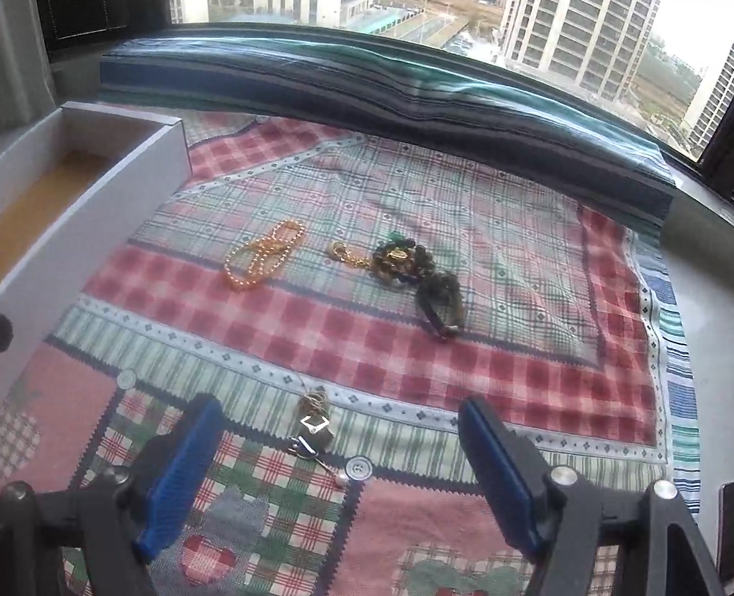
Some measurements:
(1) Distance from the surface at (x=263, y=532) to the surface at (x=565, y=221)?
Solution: 56.9 centimeters
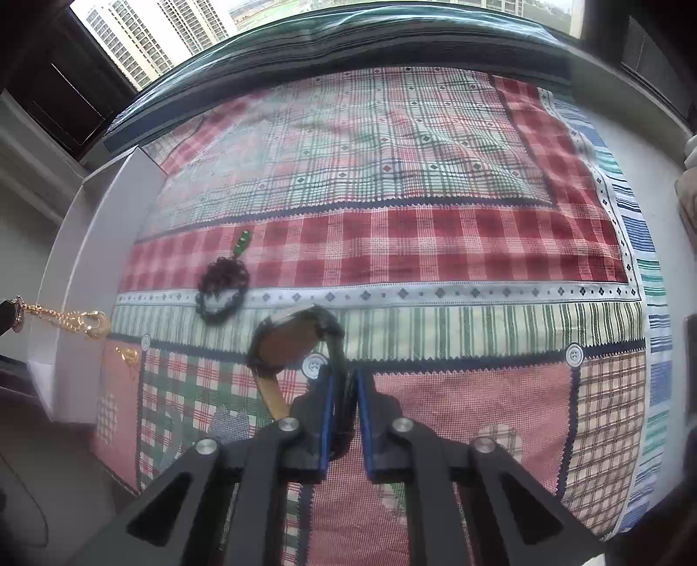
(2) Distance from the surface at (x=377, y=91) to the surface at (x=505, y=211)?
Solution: 28.7 centimeters
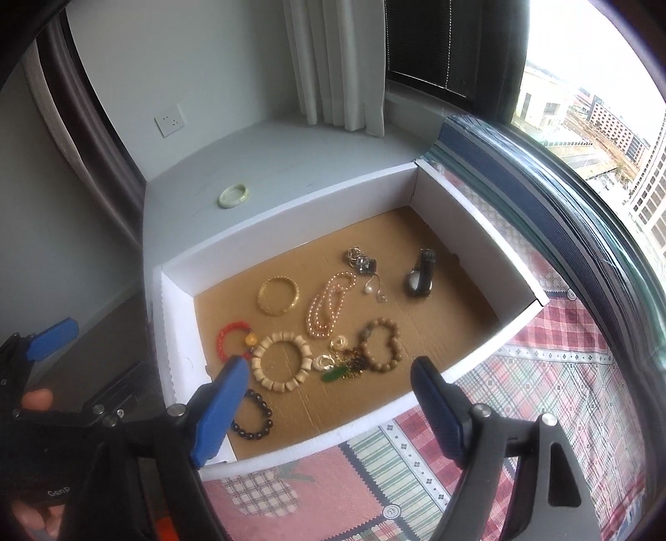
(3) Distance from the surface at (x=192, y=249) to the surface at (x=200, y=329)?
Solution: 13.0 centimeters
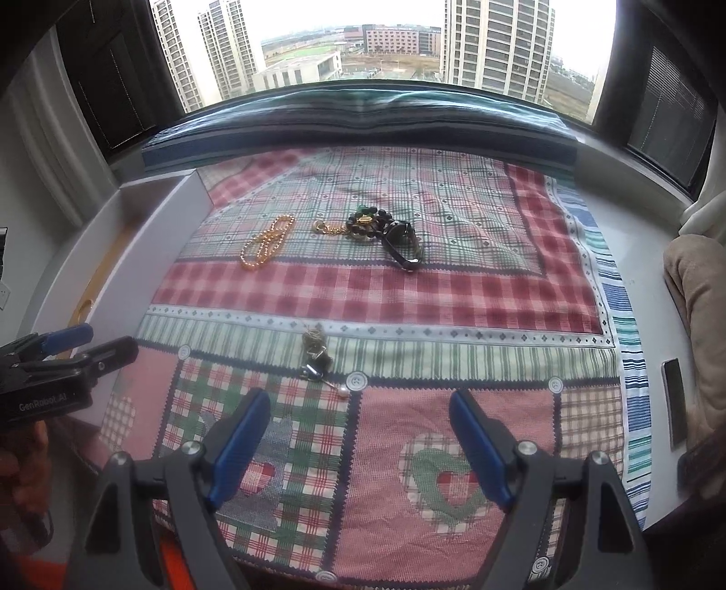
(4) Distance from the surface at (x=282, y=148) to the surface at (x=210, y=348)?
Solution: 48.9 centimeters
